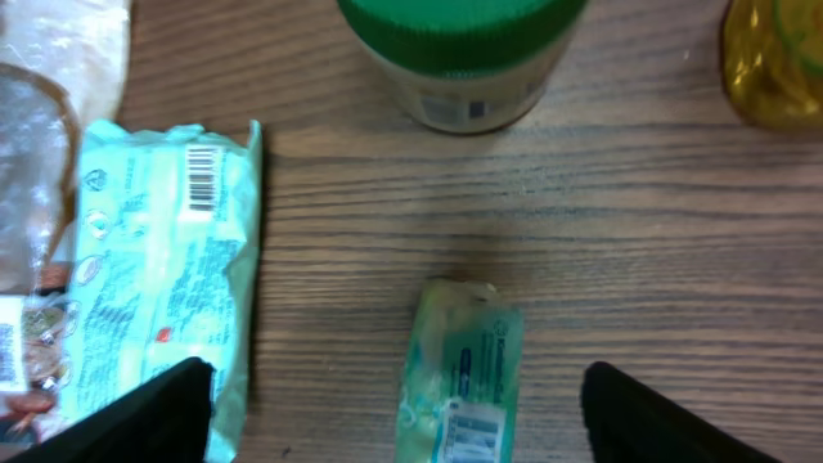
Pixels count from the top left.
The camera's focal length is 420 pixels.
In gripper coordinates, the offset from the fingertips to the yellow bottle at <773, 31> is 11 cm to the right, 7 cm up and 7 cm forward.
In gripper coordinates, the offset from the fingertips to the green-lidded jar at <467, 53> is 1 cm to the right, 7 cm up and 2 cm forward.
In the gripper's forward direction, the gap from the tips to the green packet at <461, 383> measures 1 cm.
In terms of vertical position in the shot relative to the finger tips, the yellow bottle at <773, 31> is further up.
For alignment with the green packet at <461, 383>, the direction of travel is right.
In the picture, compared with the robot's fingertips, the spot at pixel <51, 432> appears lower.
